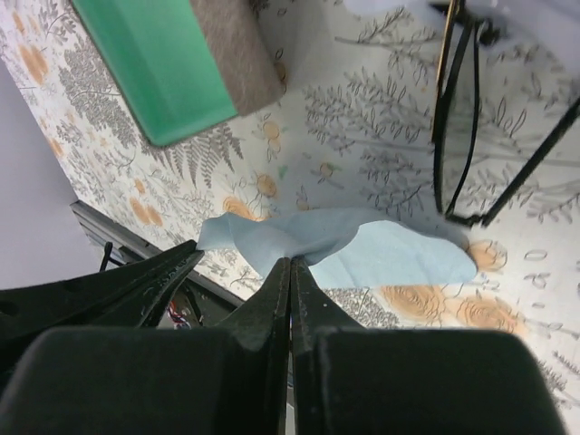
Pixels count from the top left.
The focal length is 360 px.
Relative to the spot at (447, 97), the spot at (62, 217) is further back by 62 centimeters.
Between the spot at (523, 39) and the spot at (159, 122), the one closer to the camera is the spot at (523, 39).
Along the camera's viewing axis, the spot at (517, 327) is 17 centimeters out.
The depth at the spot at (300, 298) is 10 centimeters.
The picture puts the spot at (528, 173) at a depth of 11 centimeters.
